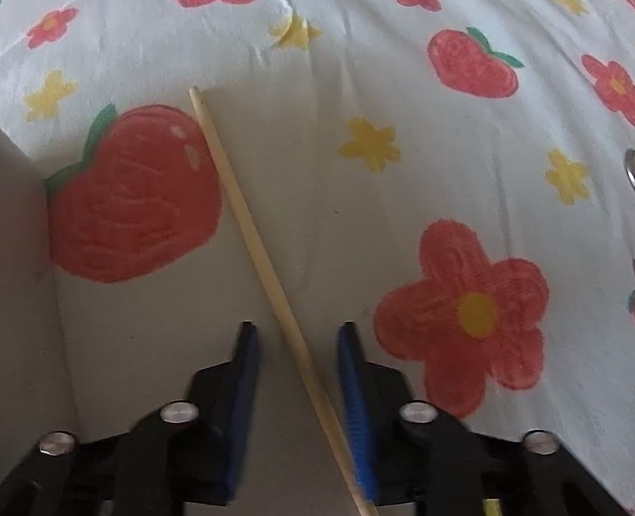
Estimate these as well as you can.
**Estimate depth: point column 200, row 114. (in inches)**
Roughly 6.1 inches.

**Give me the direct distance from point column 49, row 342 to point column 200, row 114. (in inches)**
Roughly 4.2 inches.

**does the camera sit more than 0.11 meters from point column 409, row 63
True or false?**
True.

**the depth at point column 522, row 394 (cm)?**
Roughly 12.8 centimeters.

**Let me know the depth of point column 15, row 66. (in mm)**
Roughly 165 millimeters.

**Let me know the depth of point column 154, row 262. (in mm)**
Roughly 137 millimeters.

